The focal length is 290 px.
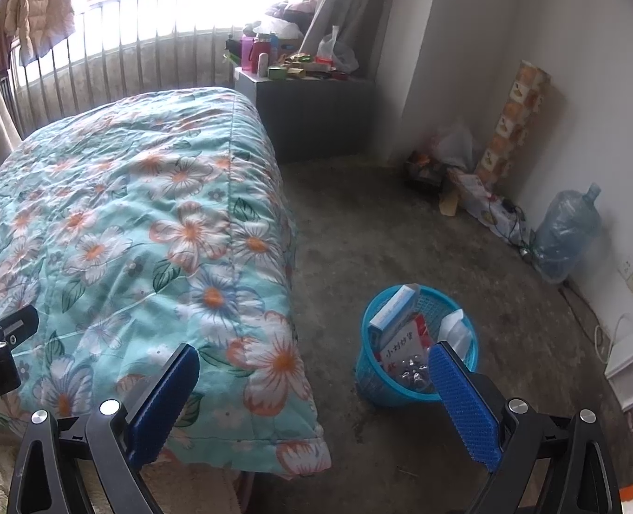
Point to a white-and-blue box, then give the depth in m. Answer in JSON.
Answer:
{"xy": [391, 313], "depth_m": 0.517}

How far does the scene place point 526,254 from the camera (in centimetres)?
103.2

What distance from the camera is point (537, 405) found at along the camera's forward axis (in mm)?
612

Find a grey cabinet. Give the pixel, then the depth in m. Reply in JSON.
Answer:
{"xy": [312, 117], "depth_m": 1.144}

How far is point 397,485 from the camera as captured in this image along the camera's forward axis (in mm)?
476

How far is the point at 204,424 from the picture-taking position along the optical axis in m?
0.151

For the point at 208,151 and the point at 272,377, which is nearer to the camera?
the point at 272,377

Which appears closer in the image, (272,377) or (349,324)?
(272,377)

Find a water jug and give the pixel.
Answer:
[565,233]

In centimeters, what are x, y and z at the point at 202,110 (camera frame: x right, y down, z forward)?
(-18.1, -23.8, 39.1)

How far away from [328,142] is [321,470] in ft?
4.352

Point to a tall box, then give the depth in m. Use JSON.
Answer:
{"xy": [517, 126], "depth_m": 0.981}

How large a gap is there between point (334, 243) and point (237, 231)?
2.381 ft

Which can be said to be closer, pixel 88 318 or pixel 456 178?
pixel 88 318

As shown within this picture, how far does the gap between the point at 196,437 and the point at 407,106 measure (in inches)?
54.99

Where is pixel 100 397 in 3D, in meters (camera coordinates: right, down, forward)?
(-0.147, 0.093, 0.135)

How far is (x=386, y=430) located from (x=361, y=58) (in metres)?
1.590

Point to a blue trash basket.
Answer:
(373,384)

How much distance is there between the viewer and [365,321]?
521 mm

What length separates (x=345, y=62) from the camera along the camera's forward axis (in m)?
1.149

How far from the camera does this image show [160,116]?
14.90 inches

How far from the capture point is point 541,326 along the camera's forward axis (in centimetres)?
82.0
